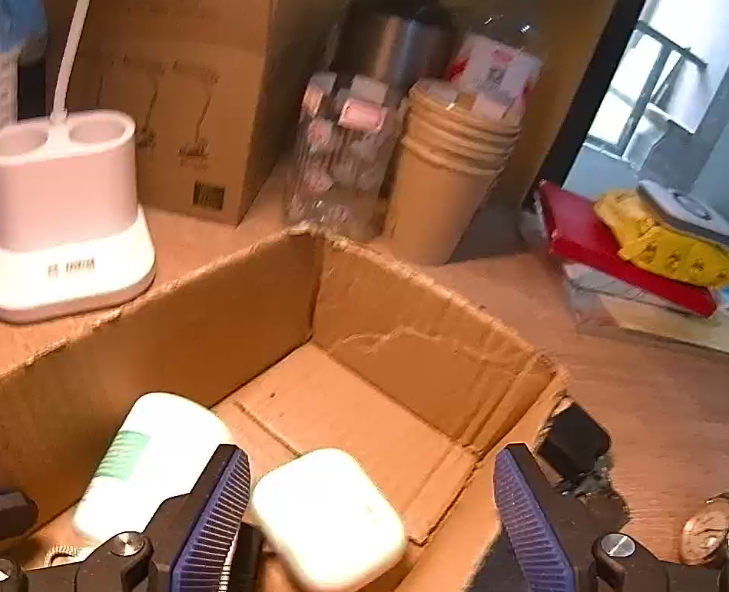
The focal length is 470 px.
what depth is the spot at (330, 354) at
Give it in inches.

9.2 in.

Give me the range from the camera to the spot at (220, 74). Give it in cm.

24.3 cm.

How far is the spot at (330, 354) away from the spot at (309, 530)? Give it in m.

0.104 m.

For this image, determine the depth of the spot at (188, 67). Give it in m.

0.240 m.

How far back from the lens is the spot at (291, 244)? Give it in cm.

19.8 cm.

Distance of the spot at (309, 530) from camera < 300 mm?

Yes.

